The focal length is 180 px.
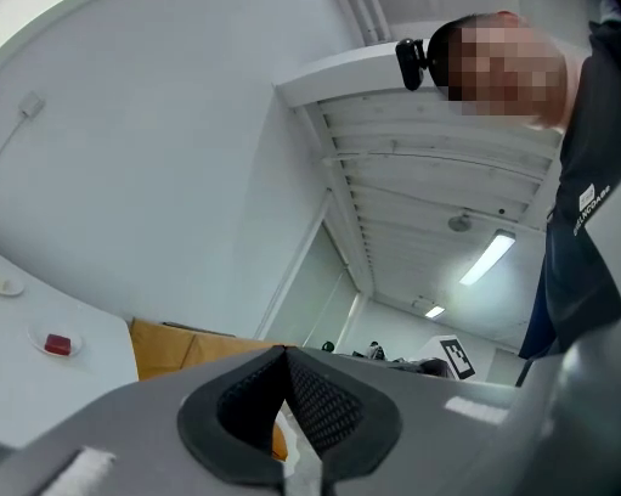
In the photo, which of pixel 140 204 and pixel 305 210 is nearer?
pixel 140 204

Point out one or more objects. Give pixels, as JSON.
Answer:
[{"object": "meat", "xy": [56, 344]}, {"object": "plate", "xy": [4, 285]}]

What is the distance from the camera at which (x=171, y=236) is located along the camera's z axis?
0.716 m

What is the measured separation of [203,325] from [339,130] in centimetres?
179.3

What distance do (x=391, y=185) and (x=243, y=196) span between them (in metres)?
1.409

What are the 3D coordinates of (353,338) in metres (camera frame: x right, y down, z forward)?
(1.217, 2.446, 4.680)

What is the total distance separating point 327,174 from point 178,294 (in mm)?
1549

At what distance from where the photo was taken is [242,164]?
0.970 m

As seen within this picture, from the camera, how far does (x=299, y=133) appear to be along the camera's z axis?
132.1cm

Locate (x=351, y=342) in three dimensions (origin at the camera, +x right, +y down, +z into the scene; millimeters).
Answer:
(1183, 2537, 4641)

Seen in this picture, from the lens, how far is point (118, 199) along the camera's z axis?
0.484 metres

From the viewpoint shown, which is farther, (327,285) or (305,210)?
(327,285)

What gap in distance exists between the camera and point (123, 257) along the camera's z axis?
0.533 metres

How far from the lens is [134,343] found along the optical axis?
1.701ft

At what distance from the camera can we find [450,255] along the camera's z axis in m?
2.172

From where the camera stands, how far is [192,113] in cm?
65.4

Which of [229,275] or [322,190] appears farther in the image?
[322,190]

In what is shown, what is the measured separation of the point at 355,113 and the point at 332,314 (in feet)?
11.135
